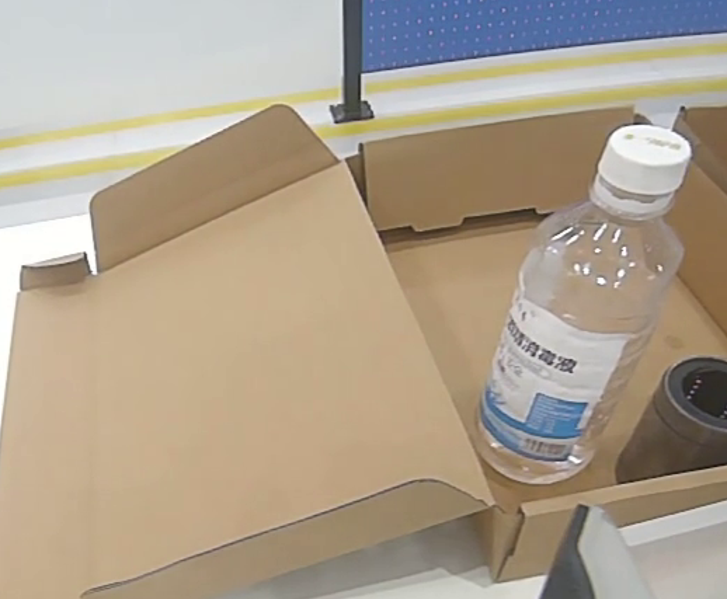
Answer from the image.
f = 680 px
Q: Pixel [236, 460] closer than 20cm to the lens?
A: no
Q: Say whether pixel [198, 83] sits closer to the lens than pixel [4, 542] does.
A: no
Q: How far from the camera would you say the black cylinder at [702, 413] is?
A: Maybe 33.9cm.
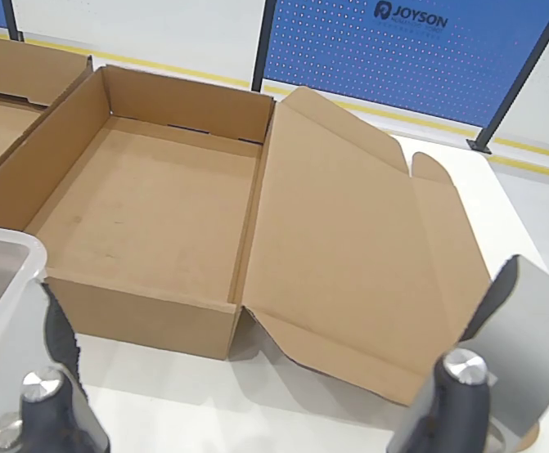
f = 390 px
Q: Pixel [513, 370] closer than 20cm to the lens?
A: yes
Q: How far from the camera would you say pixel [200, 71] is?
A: Maybe 241.7cm.
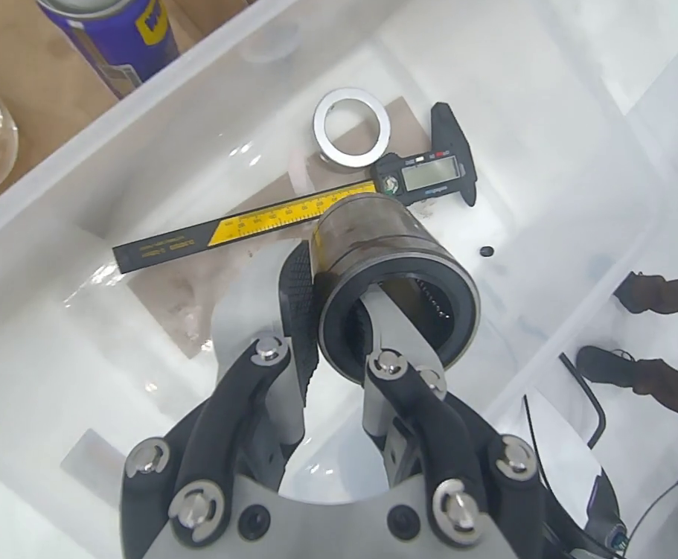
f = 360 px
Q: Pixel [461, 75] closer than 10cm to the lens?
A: no
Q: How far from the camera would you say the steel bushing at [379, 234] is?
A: Maybe 12.4cm.
